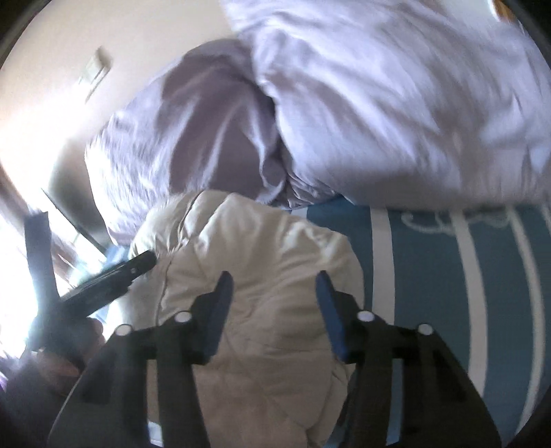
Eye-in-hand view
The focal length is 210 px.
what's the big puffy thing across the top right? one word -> Duvet
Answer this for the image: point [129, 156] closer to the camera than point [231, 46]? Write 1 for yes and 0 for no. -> 0
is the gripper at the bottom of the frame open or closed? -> It's open, with its two fingers spread apart.
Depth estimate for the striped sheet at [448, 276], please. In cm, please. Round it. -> In this image, the depth of the striped sheet at [448, 276] is roughly 20 cm.
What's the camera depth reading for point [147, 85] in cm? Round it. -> From where the picture was taken, point [147, 85] is about 34 cm away.
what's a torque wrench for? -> It tightens bolts or nuts to a set torque.
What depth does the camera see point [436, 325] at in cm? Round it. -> The depth of point [436, 325] is 17 cm.
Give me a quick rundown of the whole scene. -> A crumpled beige-grey piece of fabric lies on a bed with a dark, light-striped sheet, and a shiny greyish-purple duvet is bunched up behind it. Black gripper fingers come in from the bottom, and another black robotic-looking part is at the left edge.
